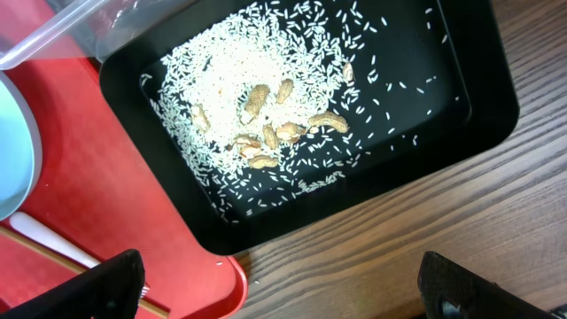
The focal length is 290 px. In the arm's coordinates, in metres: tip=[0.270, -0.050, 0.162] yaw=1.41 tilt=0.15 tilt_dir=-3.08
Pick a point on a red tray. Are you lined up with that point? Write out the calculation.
Red tray: pixel (99, 199)
Spot straight below the gripper: (288, 145)
Gap right in the image ≈ -0.189 m
Gap up in the image ≈ -0.061 m
Image right, in the arm's axes = (cos(yaw), sin(yaw)) = (cos(1.41), sin(1.41)) = (0.160, 0.987)
Image up, in the arm's axes = (-sin(yaw), cos(yaw)) = (-0.987, 0.160)
Move = gap right × image right + gap up × image up = -0.189 × (0.160, 0.987) + (-0.061) × (-0.987, 0.160) = (0.030, -0.196) m
Goal = tip + move = (0.270, -0.050) + (0.030, -0.196) = (0.300, -0.246) m
Length of the move = √(0.030² + (-0.196)²) = 0.198 m
Lined up (within 0.02 m)? 0.198 ≥ 0.02, so no
